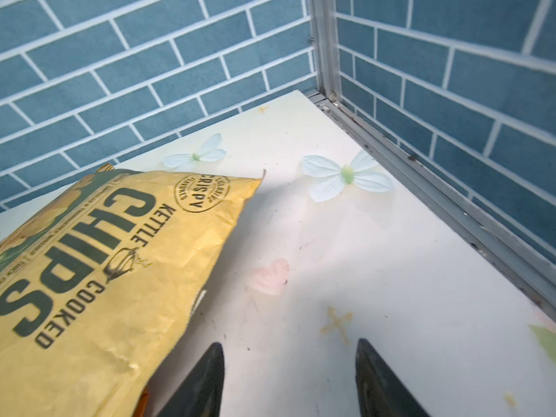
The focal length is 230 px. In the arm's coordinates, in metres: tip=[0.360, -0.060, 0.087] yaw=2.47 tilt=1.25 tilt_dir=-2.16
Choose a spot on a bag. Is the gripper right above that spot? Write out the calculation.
Bag: pixel (72, 304)
Where the gripper would land: (312, 393)
Gap right in the picture ≈ -0.134 m
Gap up in the picture ≈ 0.037 m
Picture right, in the arm's axes = (cos(yaw), sin(yaw)) = (cos(2.47), sin(2.47)) = (-0.783, 0.622)
Picture up, in the arm's axes = (-sin(yaw), cos(yaw)) = (-0.622, -0.783)
Move = gap right × picture right + gap up × picture up = -0.134 × (-0.783, 0.622) + 0.037 × (-0.622, -0.783) = (0.082, -0.112) m
New position = tip + move = (0.360, -0.060) + (0.082, -0.112) = (0.442, -0.172) m
Length of the move = √(0.082² + (-0.112)²) = 0.139 m
Lined up (within 0.02 m)? 0.139 ≥ 0.02, so no
